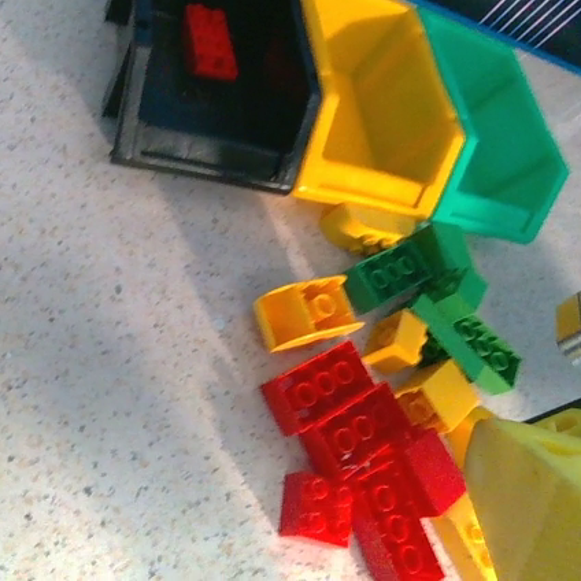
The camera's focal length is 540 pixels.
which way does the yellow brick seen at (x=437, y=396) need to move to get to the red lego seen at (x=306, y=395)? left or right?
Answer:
left
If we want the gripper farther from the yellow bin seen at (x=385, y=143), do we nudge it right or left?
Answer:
left
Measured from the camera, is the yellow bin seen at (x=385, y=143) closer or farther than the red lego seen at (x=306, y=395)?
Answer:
farther
